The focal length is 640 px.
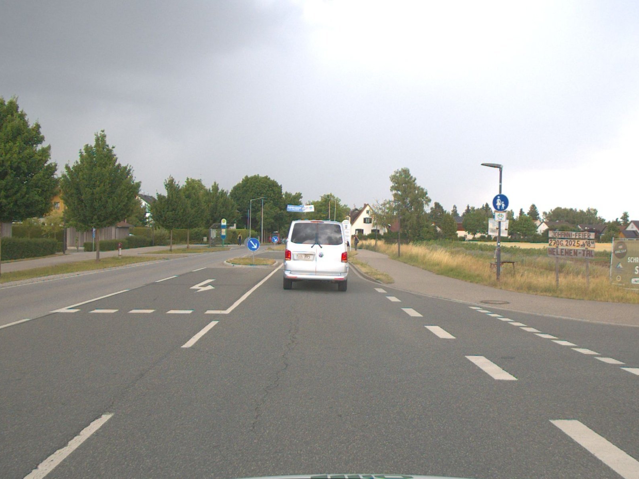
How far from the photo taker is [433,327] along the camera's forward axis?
1112 cm

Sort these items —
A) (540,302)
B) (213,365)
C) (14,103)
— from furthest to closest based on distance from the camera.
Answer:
(14,103) > (540,302) > (213,365)

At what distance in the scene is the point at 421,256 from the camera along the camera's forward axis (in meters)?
41.1

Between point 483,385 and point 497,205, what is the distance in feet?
55.0

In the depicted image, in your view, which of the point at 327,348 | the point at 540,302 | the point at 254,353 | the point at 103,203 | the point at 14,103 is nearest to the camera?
the point at 254,353

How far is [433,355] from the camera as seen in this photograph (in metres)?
8.27

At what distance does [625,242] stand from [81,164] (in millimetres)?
30531

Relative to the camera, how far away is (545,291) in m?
19.9

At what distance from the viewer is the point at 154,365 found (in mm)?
7566

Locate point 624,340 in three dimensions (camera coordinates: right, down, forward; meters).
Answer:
(4.97, 1.57, 10.46)

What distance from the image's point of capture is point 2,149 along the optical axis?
25.8 metres

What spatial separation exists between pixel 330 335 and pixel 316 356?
1.80 m

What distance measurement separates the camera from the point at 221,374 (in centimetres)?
718

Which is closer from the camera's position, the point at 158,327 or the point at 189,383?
the point at 189,383

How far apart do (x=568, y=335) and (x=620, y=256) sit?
45.7 ft

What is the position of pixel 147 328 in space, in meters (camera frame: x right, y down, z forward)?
(-2.81, 1.39, 10.60)

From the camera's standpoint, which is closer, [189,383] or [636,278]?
[189,383]

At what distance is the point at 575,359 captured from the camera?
841 centimetres

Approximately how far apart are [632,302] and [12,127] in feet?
77.4

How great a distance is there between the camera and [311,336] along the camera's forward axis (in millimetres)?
9937

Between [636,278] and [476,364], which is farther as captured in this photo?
[636,278]

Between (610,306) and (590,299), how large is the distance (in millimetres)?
1967

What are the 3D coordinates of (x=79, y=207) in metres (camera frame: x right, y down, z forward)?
(-13.96, -1.79, 37.74)
